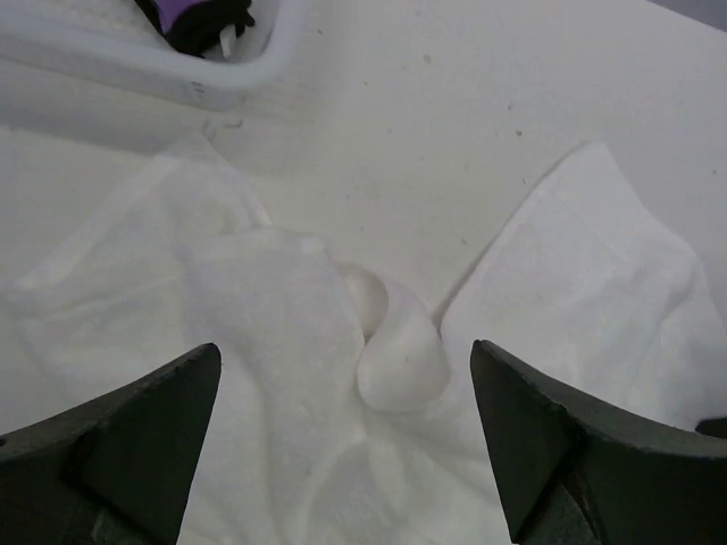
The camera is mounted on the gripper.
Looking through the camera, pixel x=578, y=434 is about 0.08 metres away.
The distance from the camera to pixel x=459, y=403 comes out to 0.35 metres.
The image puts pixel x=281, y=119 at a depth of 0.35 metres.
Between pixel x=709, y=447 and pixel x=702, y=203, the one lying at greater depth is pixel x=702, y=203.
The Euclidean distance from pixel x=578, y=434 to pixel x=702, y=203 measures 0.51 metres.
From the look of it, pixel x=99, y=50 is 0.22 metres from the camera.
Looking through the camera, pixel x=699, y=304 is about 0.44 metres away.
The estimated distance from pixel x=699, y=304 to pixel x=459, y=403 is 0.28 metres.
